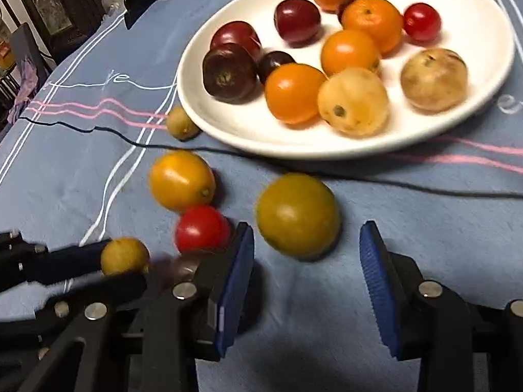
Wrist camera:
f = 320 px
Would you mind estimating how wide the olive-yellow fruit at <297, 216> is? 4.0 cm
